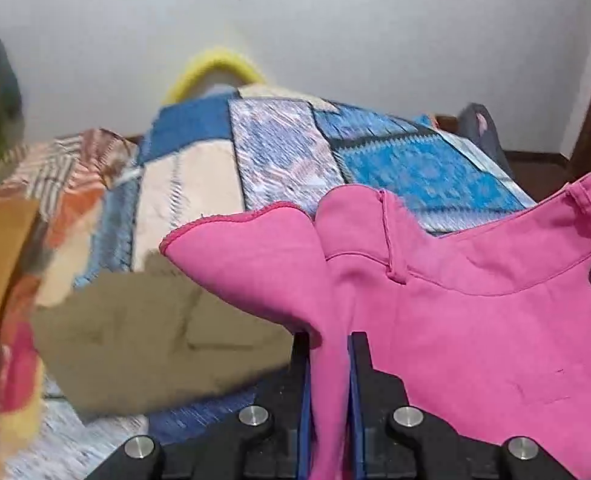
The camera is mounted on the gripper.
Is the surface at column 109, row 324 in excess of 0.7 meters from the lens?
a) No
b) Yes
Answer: a) No
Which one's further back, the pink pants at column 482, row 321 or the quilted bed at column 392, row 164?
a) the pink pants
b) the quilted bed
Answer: b) the quilted bed
